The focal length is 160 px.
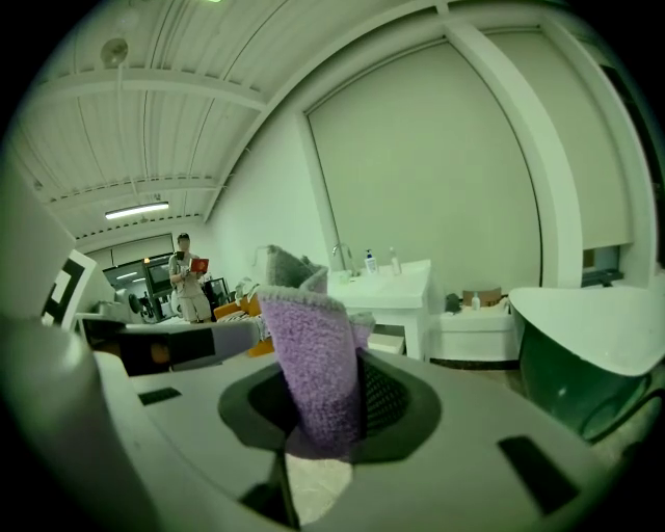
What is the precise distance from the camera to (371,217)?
3.932ft

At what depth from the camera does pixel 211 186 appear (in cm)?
223.7

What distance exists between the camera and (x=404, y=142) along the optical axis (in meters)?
0.90

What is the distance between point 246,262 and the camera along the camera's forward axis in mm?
2319

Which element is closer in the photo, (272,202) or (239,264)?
(272,202)

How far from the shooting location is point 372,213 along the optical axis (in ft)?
3.89

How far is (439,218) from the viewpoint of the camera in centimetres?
91.6

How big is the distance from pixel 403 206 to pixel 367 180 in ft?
1.19

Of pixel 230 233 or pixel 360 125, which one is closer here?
pixel 360 125

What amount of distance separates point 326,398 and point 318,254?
1.32 metres

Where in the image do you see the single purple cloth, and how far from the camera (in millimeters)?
(317, 363), 68 millimeters

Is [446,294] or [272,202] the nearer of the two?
[446,294]

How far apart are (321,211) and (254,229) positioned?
1.19m

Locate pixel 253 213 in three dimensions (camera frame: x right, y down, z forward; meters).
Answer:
(-1.092, -0.727, 1.924)

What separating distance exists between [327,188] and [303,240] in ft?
1.76

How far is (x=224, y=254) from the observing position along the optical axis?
2.97m

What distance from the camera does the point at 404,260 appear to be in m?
1.12

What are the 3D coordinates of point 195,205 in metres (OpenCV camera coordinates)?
(-3.285, -1.479, 2.880)
